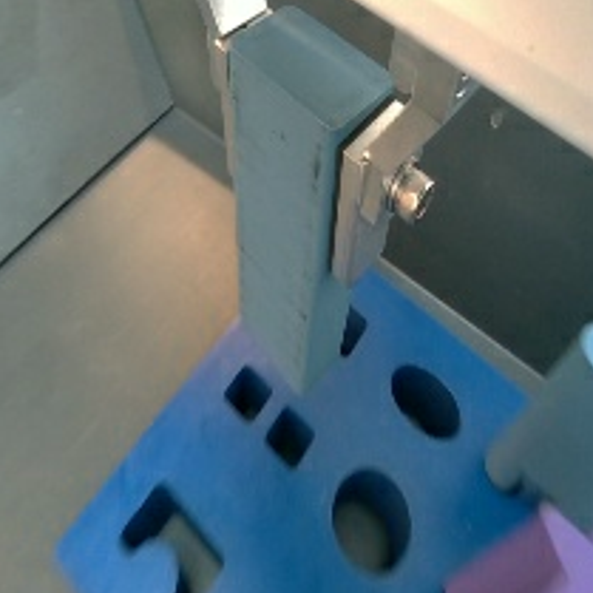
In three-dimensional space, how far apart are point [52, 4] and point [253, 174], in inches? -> approx. 14.6 in
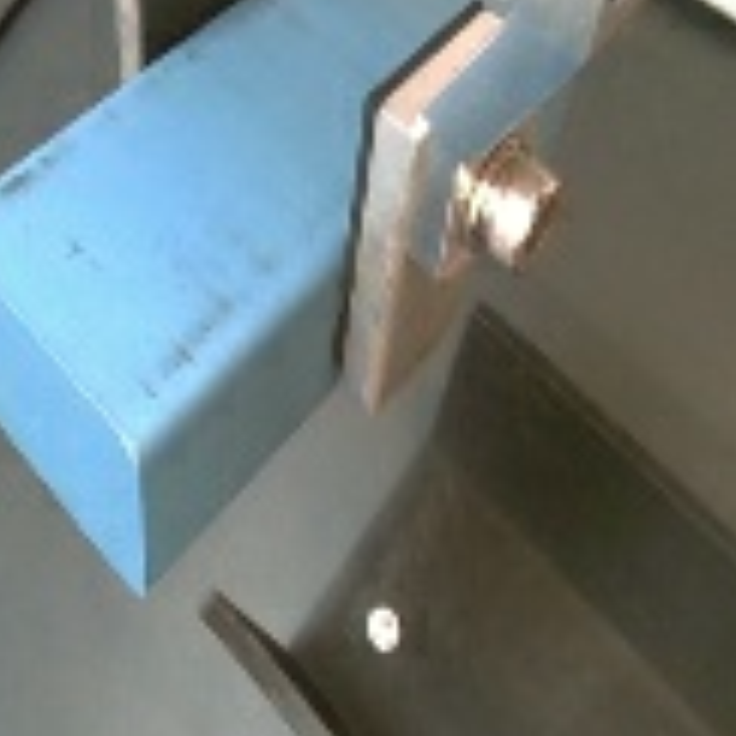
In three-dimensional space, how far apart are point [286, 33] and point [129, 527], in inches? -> approx. 2.7 in
